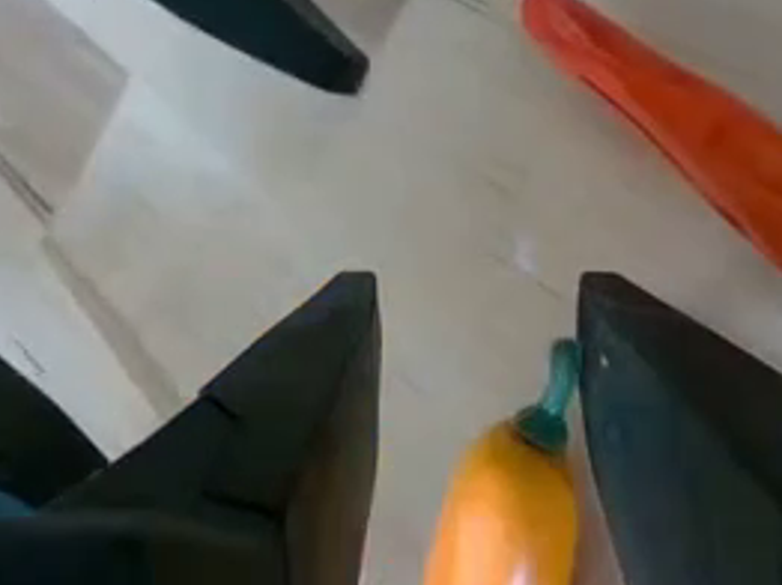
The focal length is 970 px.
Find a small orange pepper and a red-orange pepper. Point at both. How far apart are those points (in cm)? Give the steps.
Small orange pepper: at (502, 541), depth ≈ 10.7 cm
Red-orange pepper: at (708, 144), depth ≈ 10.5 cm
Difference in the image plane ≈ 4.9 cm
Depth difference = 10.7 - 10.5 = 0.2 cm
Distance = √(difference in the image plane² + depth difference²) = √(4.9² + 0.2²) = 4.9 cm
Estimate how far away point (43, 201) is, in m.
0.21
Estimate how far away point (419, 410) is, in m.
0.13
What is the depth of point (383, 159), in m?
0.15
